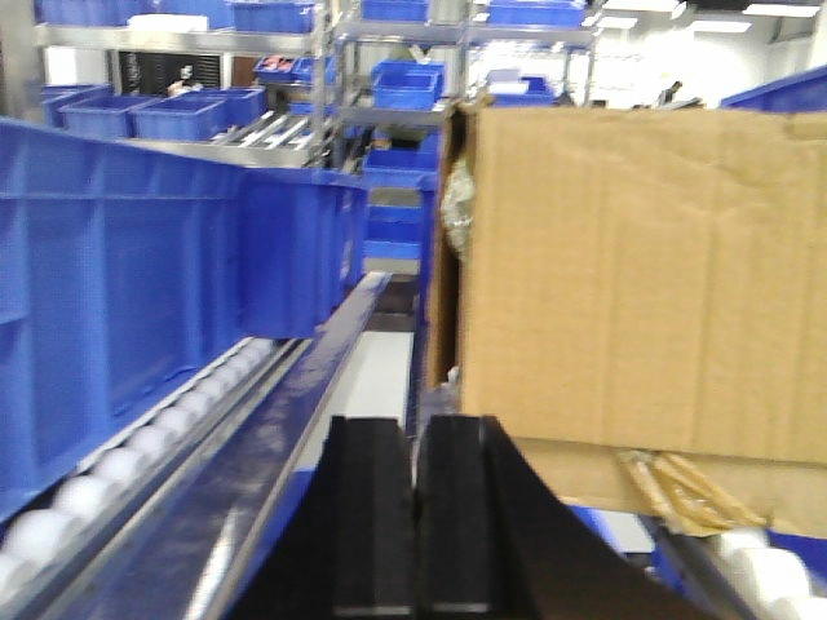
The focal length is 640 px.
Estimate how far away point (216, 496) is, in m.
0.271
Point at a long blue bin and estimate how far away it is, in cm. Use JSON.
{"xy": [155, 271], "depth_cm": 42.2}
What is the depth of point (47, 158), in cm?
29.2
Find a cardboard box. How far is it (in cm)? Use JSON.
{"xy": [633, 271], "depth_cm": 30.3}
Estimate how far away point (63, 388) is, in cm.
32.1
